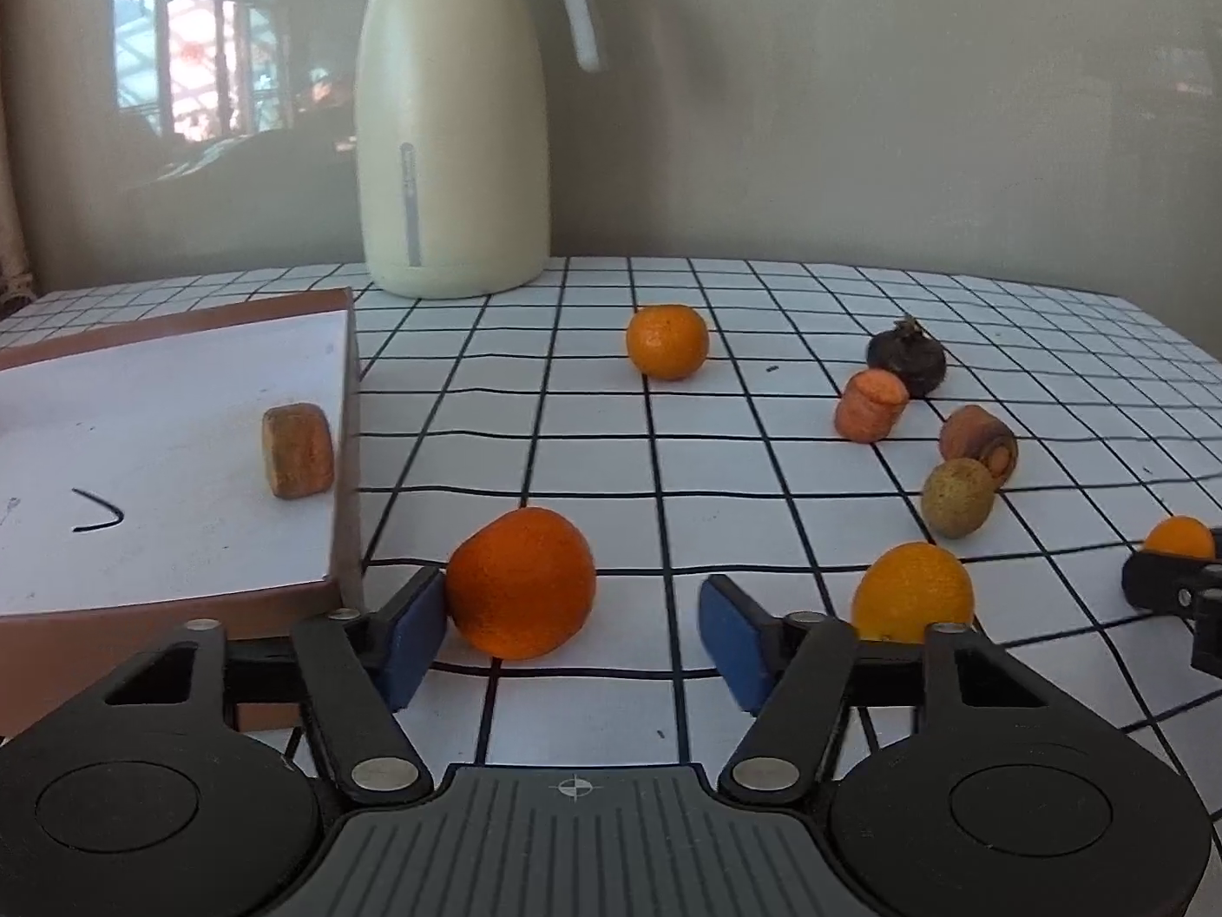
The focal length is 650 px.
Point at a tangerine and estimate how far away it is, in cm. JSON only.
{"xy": [665, 338], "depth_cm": 29.3}
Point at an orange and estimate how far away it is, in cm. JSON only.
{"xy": [521, 584], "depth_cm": 14.9}
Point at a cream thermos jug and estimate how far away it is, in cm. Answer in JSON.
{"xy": [448, 75], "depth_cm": 35.0}
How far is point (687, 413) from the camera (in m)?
0.281
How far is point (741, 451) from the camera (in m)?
0.253
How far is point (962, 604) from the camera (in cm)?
14.1
